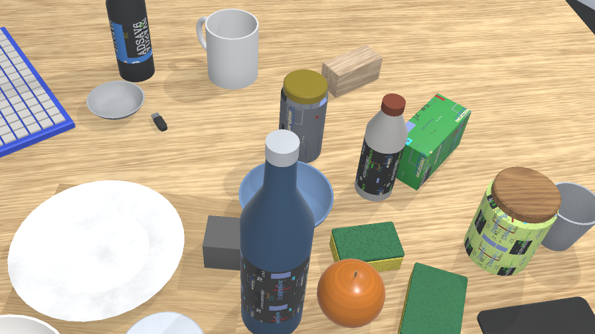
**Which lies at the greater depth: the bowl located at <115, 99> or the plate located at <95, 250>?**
the bowl

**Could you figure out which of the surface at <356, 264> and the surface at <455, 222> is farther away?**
the surface at <455, 222>

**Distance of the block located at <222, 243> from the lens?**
roughly 74.7 centimeters

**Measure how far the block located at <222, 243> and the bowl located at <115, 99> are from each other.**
roughly 37.1 centimeters

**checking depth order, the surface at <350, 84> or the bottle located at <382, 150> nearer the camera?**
the bottle located at <382, 150>

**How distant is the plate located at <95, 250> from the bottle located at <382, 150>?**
roughly 39.9 centimeters

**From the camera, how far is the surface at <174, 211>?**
roughly 81.4 centimeters

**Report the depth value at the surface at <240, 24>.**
roughly 102.0 centimeters

